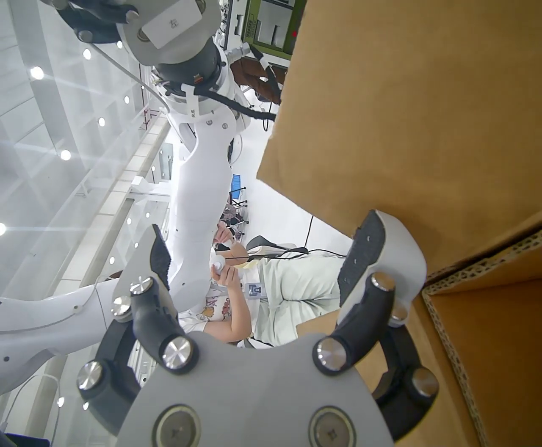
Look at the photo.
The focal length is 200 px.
Input: Range to the spot at <75, 68> in mm? Number only.
Output: 3697
Input: What's farther from the viewpoint: the spot at <154, 273> or the spot at <65, 172>?
Output: spot at <65, 172>
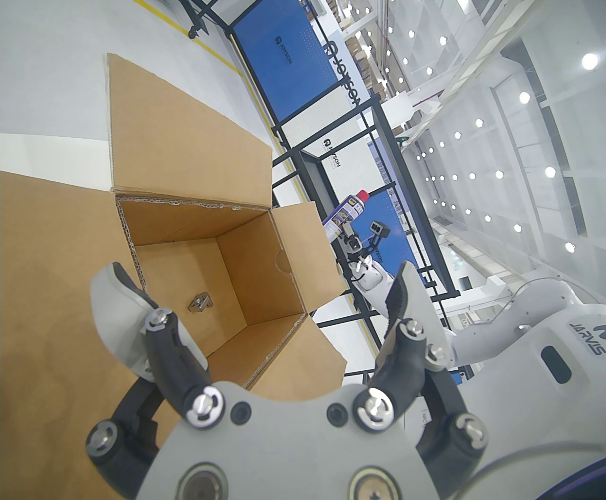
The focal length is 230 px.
Input: Range to the spot at <231, 77> in mm? Number only.
Output: 2491
Input: What's farther from the viewpoint: the spot at <82, 65> or the spot at <515, 203>?
Output: spot at <515, 203>
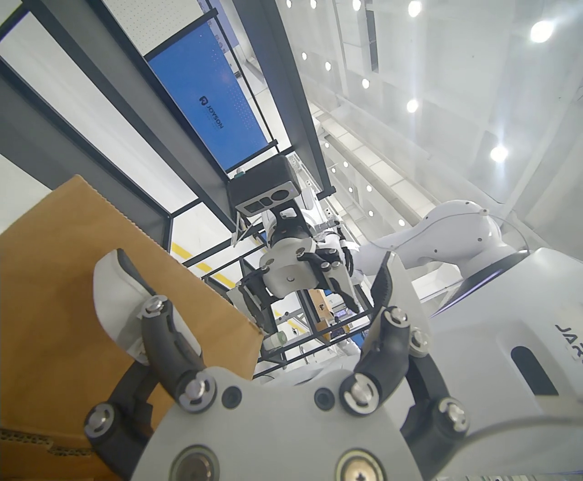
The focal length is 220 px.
Input: Range to the spot at <152, 306> in mm? Number only.
Output: 74
Input: What's farther from the viewpoint: the spot at <387, 329> or the spot at <451, 147>?
Output: spot at <451, 147>
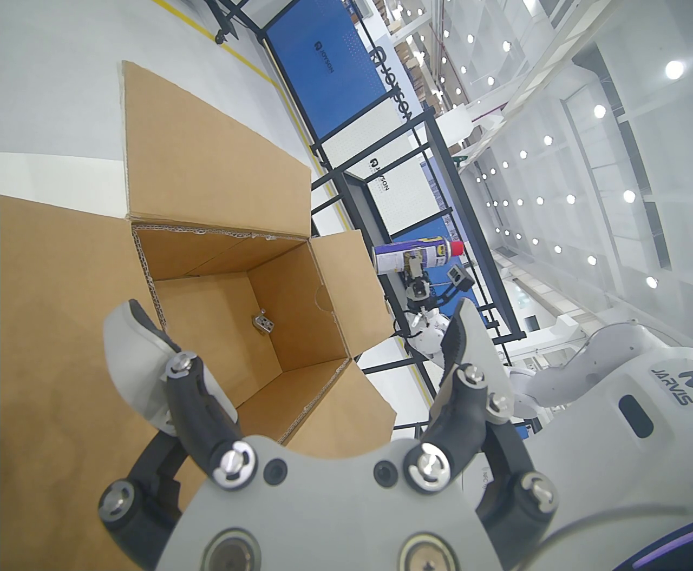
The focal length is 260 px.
Input: Range to the spot at <313, 70> in mm? Number only.
Output: 2784
Input: What's farther from the viewpoint: the spot at <446, 449> or the spot at <514, 140>?
Output: spot at <514, 140>
